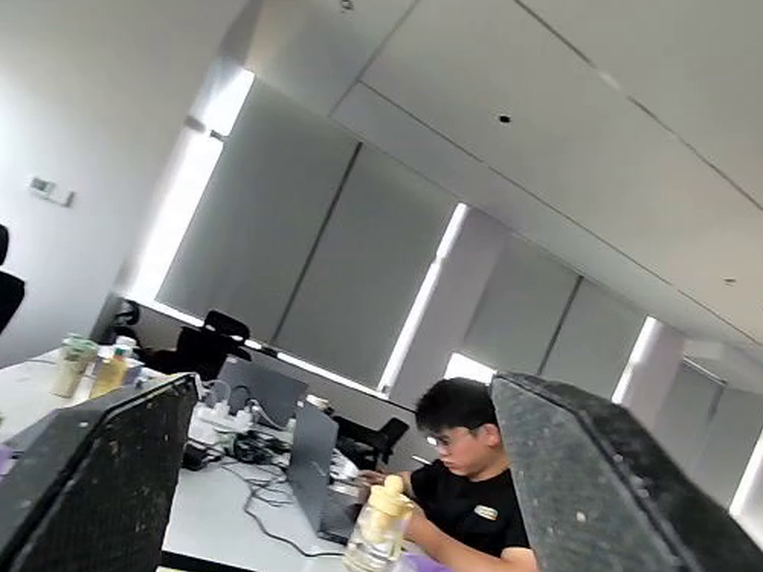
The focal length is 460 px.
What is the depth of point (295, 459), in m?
1.13
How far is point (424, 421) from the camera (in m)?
1.20
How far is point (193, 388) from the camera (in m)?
0.10
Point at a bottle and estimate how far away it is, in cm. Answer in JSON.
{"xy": [373, 549], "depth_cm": 83.4}
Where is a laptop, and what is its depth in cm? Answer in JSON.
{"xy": [315, 440], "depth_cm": 102.1}
